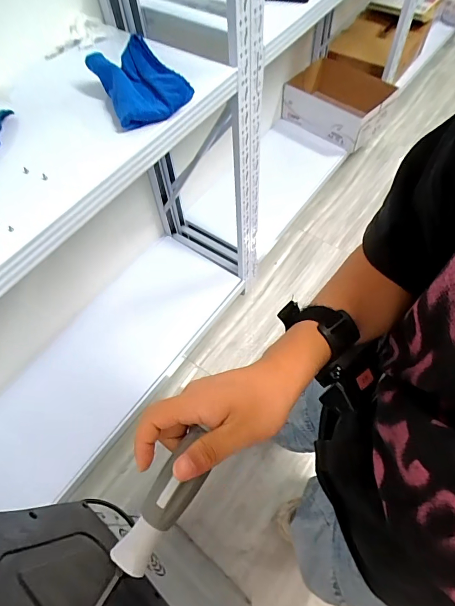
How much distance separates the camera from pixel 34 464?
1.274 metres

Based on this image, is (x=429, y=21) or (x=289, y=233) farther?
(x=429, y=21)

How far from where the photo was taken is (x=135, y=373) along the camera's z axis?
1468 mm

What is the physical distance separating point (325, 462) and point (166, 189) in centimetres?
117.4

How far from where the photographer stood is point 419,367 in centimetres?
30.2

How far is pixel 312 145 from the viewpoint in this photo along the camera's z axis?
178.5cm

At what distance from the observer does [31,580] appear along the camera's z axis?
33.9 cm

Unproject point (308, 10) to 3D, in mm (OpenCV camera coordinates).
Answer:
(196, -705, 908)

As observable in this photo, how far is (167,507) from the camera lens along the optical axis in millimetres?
268

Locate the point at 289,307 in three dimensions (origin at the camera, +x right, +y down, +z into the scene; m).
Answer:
(0.061, 0.005, 0.369)

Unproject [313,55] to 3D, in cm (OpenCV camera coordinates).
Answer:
(40.9, -117.9, 179.6)

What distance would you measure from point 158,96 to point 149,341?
3.126ft

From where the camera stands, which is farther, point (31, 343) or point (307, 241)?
point (307, 241)

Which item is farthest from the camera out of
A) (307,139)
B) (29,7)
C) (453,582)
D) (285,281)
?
(307,139)

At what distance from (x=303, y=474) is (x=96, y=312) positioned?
897 mm

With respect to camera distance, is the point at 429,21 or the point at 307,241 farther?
the point at 429,21

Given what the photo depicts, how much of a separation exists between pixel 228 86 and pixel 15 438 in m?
1.245

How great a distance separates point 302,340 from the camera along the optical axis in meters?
0.325

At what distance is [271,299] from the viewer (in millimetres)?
1578

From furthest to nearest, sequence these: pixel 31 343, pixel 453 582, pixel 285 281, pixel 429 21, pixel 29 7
pixel 429 21, pixel 285 281, pixel 31 343, pixel 29 7, pixel 453 582

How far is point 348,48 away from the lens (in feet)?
6.349

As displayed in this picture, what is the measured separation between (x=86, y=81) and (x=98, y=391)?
1.028 metres

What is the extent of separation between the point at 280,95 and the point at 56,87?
1.294 meters
